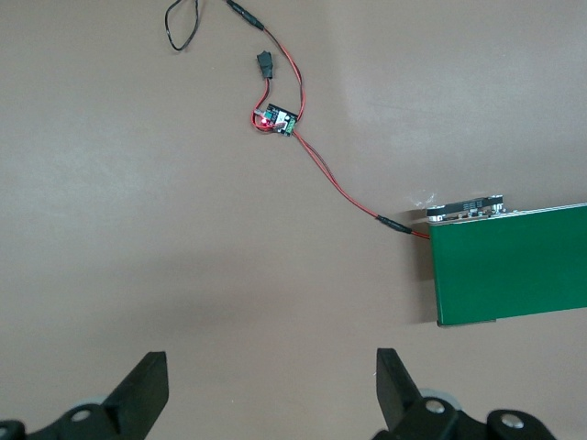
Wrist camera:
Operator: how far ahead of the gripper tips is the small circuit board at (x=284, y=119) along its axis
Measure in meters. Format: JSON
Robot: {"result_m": 0.396}
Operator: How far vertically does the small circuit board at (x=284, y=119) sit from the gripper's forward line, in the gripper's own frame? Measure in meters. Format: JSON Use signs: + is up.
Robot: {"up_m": 0.188}
